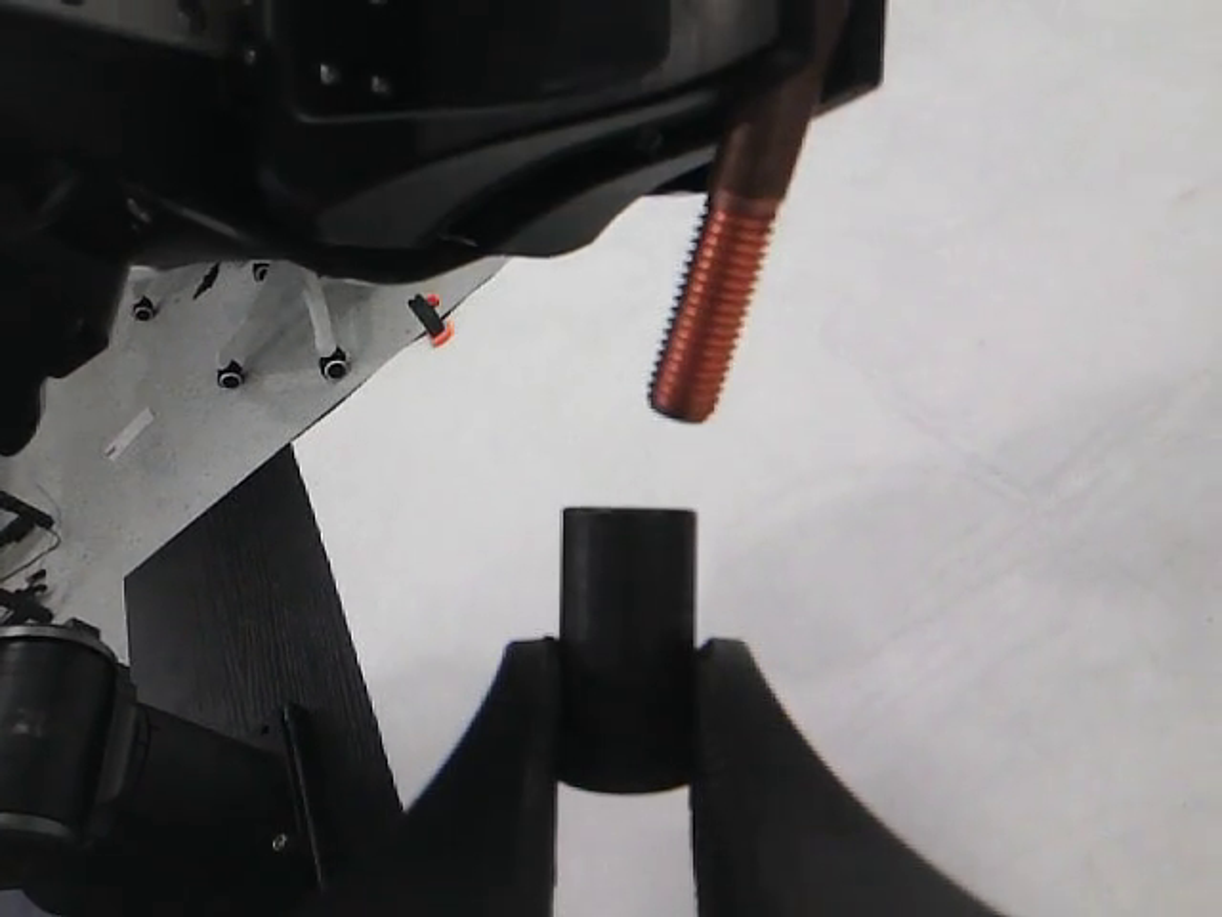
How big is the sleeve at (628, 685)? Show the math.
Real size ≈ 3.2 cm
Edge pixels: (628, 509), (628, 793)
Size in the image = 793 - 509 = 284 px
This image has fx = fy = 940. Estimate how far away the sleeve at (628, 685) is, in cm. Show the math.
Depth = focal length · real size / size in the image = 940 · 3.2 / 284 = 10.6 cm
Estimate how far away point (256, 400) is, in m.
2.34
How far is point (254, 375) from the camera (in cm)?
240.4
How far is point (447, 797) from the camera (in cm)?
8.1
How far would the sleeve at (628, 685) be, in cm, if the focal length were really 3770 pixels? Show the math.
Depth = focal length · real size / size in the image = 3770 · 3.2 / 284 = 42.5 cm
